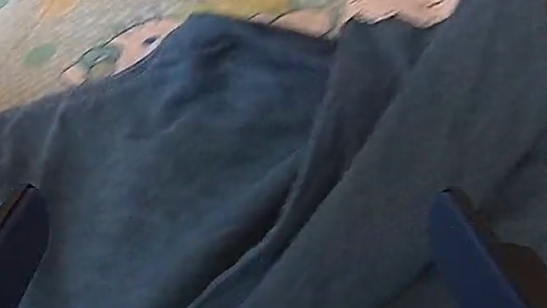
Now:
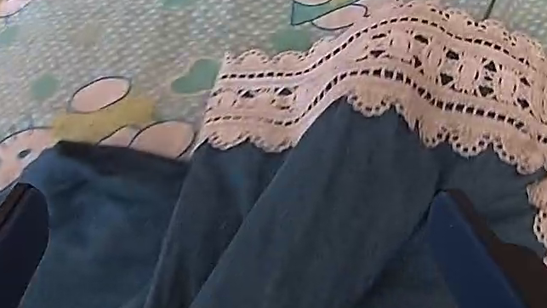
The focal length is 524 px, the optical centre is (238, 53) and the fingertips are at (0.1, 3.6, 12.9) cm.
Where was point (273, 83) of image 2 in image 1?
out of view
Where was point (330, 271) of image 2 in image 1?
[494, 132]
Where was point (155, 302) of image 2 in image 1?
[313, 159]
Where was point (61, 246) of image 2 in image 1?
[201, 117]
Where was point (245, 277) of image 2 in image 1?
[411, 132]
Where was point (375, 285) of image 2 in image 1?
[527, 155]
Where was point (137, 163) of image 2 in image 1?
[286, 34]
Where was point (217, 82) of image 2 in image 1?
out of view
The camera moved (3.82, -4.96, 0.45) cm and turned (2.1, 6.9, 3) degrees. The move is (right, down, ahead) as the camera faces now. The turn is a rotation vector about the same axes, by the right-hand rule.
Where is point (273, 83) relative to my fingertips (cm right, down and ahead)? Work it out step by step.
Match in image 1: out of view, so can't triangulate
Estimated depth ≈ 26.1 cm
Right of the camera = (x - centre x) * depth / focal length = (273 - 238) * 26.1 / 524 = 1.7 cm
Down from the camera = (y - centre y) * depth / focal length = (83 - 53) * 26.1 / 524 = 1.5 cm
Offset = (right, down, depth) - fingertips = (1.7, 1.5, 26.1) - (0.1, 3.6, 12.9) = (1.6, -2.1, 13.2) cm
Is that point where the fingertips would close? no
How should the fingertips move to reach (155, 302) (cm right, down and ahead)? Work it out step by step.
Match in image 1: (313, 159)
Lens distortion: too large to triangulate
Estimated depth ≈ 17.9 cm
Right of the camera ≈ -3.1 cm
Down from the camera ≈ 9.4 cm
Offset = (right, down, depth) - fingertips = (-3.1, 9.4, 17.9) - (0.1, 3.6, 12.9) = (-3.2, 5.8, 5.0) cm
Is that point where the fingertips would close? no
